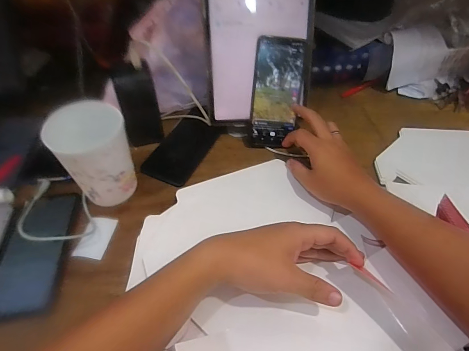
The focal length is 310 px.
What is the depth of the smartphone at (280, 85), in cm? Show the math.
Opposite edges: (284, 37), (272, 148)
Physical size parallel to the image plane ~ 18.0 cm
Size in pixels = sqrt((284 - 272)**2 + (148 - 37)**2) = 112 px
Distance = focal length * physical size / size in pixels = 310 * 18.0 / 112 = 49.8 cm
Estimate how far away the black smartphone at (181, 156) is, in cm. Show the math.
Opposite edges: (202, 120), (158, 180)
Physical size parallel to the image plane ~ 12.2 cm
Size in pixels = sqrt((202 - 158)**2 + (180 - 120)**2) = 74 px
Distance = focal length * physical size / size in pixels = 310 * 12.2 / 74 = 51.1 cm
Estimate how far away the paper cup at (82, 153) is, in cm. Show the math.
Opposite edges: (59, 107), (131, 196)
Physical size parallel to the image plane ~ 14.9 cm
Size in pixels = sqrt((131 - 59)**2 + (196 - 107)**2) = 114 px
Distance = focal length * physical size / size in pixels = 310 * 14.9 / 114 = 40.5 cm
